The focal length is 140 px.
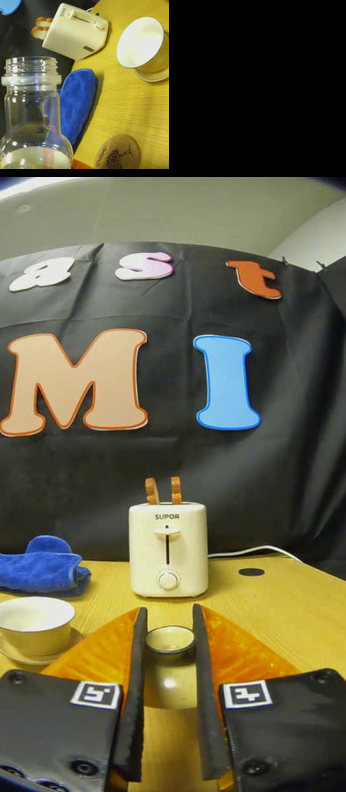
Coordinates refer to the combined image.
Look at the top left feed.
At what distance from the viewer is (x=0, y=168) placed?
0.067 metres

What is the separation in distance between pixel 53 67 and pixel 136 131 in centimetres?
17.1

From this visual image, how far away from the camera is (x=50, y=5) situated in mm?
590

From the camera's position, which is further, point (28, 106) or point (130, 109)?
point (130, 109)

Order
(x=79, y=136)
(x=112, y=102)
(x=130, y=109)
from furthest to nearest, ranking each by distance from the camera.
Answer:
(x=79, y=136), (x=112, y=102), (x=130, y=109)

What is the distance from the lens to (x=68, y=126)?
0.318 m

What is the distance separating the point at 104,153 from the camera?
221 millimetres

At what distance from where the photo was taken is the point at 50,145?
0.078 m

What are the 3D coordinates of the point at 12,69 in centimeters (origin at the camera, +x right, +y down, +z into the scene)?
(-4.1, -1.1, 7.3)

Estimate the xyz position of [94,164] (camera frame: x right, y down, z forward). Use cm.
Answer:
(3.1, 16.7, 22.7)

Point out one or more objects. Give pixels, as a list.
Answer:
- teacup (147,48)
- water bottle (34,146)

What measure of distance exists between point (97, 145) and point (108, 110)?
0.082m

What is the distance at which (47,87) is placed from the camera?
0.266 ft

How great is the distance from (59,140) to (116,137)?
0.161 m

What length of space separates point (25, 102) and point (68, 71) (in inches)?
21.52

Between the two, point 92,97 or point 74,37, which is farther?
point 74,37

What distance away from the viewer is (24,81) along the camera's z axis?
7.4 cm

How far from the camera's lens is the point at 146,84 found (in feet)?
0.715
